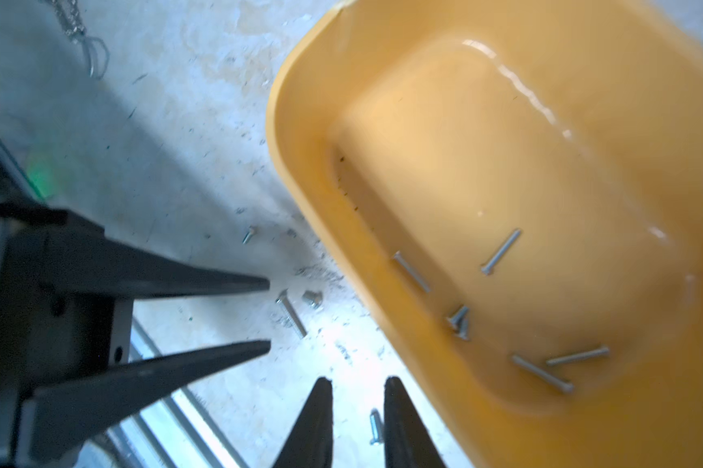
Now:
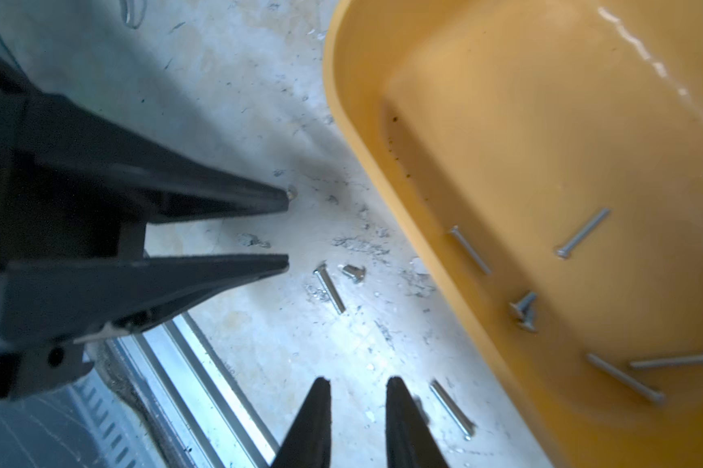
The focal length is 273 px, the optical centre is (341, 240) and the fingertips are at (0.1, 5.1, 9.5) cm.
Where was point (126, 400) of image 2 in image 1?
[96, 443]
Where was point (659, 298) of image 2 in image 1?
[564, 304]
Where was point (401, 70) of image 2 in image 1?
[344, 116]
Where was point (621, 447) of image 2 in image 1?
[540, 434]
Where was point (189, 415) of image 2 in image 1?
[161, 451]
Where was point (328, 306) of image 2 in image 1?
[291, 331]
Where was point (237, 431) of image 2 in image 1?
[210, 461]
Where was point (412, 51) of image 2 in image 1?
[352, 101]
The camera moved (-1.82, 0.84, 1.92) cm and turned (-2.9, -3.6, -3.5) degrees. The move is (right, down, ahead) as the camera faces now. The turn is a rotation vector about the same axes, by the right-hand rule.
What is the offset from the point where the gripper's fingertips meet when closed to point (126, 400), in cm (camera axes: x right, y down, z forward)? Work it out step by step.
Same point in image 1: (96, 443)
Lens distortion: small
Without the rotation = (96, 443) rotated by (2.9, 3.6, 3.5) degrees = (122, 399)
Shift in x = 122 - 126 = -4 px, too small to triangulate
Depth by eye ~ 22.0 cm
Right of the camera ~ -17.5 cm
Down from the camera ~ 12.1 cm
From the fingertips = (right, down, depth) - fingertips = (-17.5, 12.1, 22.0) - (0.1, 5.1, 9.5) = (-17.6, 7.0, 12.5) cm
Between the fingers? no
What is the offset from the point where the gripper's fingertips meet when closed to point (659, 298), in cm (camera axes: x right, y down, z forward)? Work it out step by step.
Same point in image 1: (564, 304)
Lens distortion: small
Without the rotation = (564, 304) rotated by (2.9, 3.6, 3.5) degrees = (587, 307)
Shift in x = 587 - 659 = -72 px
Pixels from centre = 587 - 341 = 246 px
Depth = (focal length * move right - pixels from centre * move ahead) / shift = (273 * (-1.82) - 246 * 1.92) / (-72) = (-496.86 - 472.32) / (-72) = -969.18 / (-72) = 13.5 cm
Right of the camera ~ 15.7 cm
Down from the camera ~ 2.7 cm
From the fingertips = (right, down, depth) - fingertips = (15.7, 2.7, 13.5) - (0.1, 5.1, 9.5) = (15.6, -2.4, 4.0) cm
Between the fingers? no
